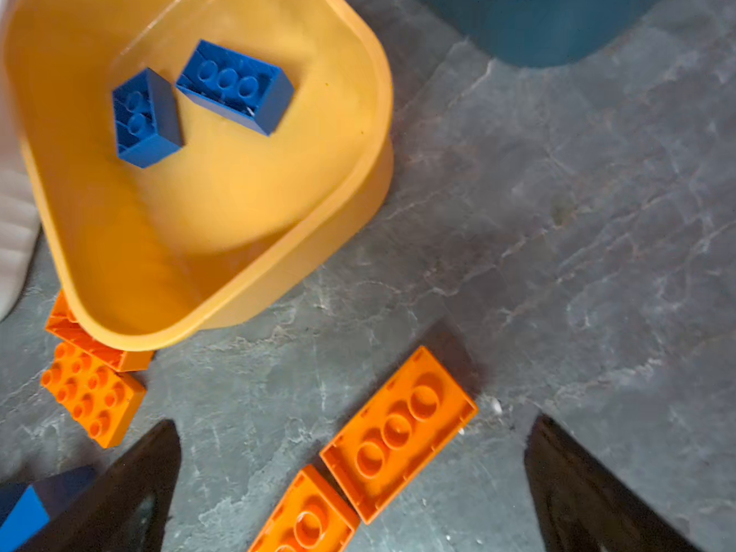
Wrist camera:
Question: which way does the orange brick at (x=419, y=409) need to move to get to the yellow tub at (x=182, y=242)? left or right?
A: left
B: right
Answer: A

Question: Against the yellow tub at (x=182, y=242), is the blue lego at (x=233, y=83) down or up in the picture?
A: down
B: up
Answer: B

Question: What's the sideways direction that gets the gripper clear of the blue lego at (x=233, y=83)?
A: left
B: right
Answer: B

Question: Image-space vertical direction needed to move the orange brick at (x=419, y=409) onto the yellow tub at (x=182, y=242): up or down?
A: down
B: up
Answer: B

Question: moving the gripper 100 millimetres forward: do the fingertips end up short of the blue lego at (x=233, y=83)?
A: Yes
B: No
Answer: A

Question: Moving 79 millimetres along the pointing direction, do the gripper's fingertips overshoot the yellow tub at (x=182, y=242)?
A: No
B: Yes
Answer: A

